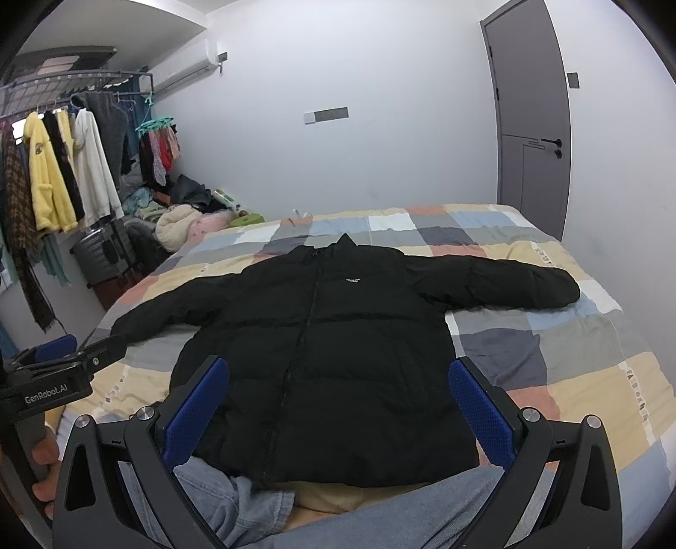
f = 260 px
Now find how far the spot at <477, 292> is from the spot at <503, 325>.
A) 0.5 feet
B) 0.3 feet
B) 0.3 feet
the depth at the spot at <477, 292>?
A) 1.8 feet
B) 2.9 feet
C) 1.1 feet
A) 1.8 feet
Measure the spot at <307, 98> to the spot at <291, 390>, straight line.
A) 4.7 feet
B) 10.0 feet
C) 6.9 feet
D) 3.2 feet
C) 6.9 feet
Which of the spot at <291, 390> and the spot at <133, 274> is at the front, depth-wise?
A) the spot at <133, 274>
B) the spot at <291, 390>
B) the spot at <291, 390>
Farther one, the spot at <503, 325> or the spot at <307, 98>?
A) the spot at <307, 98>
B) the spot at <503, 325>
A) the spot at <307, 98>
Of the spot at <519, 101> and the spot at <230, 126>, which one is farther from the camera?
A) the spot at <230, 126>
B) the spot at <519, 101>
A) the spot at <230, 126>
